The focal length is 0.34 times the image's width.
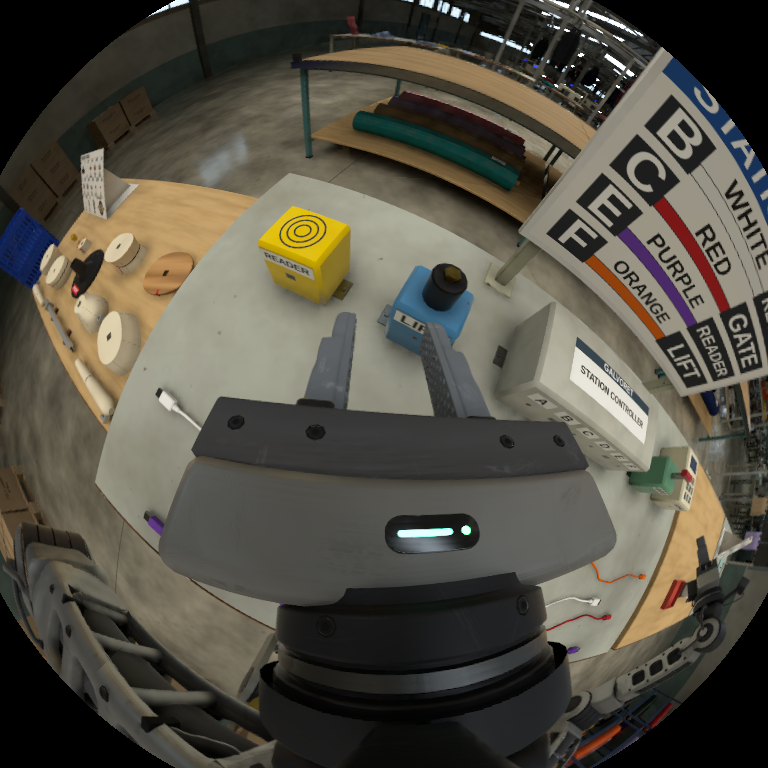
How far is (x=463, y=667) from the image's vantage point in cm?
2.0

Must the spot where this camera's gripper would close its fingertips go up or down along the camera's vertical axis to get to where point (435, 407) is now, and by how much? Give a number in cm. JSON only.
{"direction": "down", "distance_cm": 4.0}

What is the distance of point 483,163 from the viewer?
3.969 ft

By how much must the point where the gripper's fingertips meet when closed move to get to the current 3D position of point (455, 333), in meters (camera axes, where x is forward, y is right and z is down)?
(0.087, 0.064, -0.017)

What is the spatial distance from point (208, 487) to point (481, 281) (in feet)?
1.331

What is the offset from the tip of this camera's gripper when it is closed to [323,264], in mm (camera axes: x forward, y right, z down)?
(93, -64, -91)

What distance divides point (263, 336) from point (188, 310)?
0.138 metres

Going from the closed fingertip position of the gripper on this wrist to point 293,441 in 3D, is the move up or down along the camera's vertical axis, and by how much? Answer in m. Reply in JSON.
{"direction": "down", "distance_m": 0.043}

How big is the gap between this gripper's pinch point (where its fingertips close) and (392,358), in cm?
16.8

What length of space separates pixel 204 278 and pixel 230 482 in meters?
0.396

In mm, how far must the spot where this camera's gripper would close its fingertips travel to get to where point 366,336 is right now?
174

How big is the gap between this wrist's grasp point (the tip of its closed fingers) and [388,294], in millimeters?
205

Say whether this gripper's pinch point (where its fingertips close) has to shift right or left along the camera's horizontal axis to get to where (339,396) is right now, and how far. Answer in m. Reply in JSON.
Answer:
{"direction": "left", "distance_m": 0.018}

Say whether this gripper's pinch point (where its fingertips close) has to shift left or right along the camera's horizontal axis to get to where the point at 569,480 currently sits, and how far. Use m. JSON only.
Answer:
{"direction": "right", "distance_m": 0.047}

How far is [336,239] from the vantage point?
24.3 cm

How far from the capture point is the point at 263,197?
348mm

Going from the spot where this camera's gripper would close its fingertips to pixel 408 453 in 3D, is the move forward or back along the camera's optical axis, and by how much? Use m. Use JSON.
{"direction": "back", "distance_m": 0.090}

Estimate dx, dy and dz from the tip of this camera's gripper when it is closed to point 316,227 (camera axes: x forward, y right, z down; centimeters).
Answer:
(9.2, -7.5, -13.8)

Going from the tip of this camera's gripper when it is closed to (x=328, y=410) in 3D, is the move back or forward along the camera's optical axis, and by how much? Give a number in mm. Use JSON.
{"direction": "back", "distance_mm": 84}

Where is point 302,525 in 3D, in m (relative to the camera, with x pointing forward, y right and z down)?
(0.042, -0.015, 0.026)
